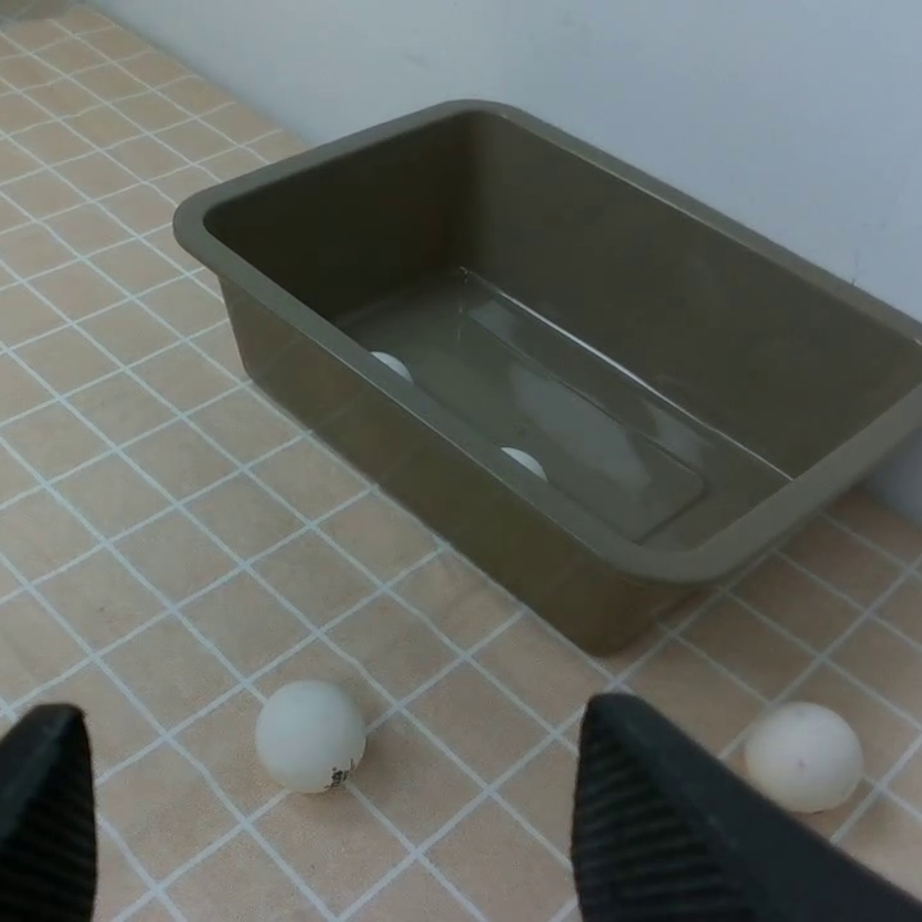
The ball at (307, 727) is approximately 3.9 centimeters in width.
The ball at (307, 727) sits 40.8 centimeters from the camera.
